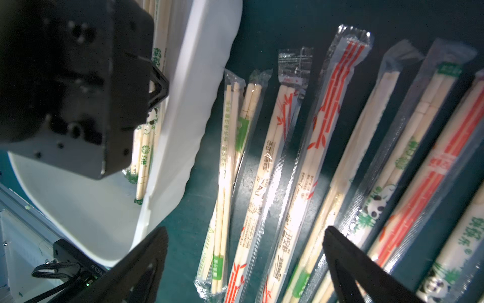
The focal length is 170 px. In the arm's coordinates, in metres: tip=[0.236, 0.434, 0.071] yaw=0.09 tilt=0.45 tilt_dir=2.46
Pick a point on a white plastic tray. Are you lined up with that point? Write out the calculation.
White plastic tray: pixel (91, 209)
Where the gripper would land: (263, 197)
Error right in the image ~ -0.157 m
Error up in the image ~ -0.019 m
Image right, in the arm's axes = (cos(yaw), sin(yaw)) = (cos(0.09), sin(0.09)) = (0.996, 0.090)
Image up, in the arm's axes = (-sin(yaw), cos(yaw)) = (-0.090, 0.996)
Move = error right * image right + error up * image up = -0.157 * (0.996, 0.090) + (-0.019) * (-0.090, 0.996) = (-0.155, -0.033) m
Target = tip + move = (0.236, 0.434) + (-0.155, -0.033) = (0.081, 0.401) m
Distance to move = sqrt((-0.155)**2 + (-0.033)**2) = 0.158 m
Lined up (within 0.02 m)? 0.158 >= 0.02, so no
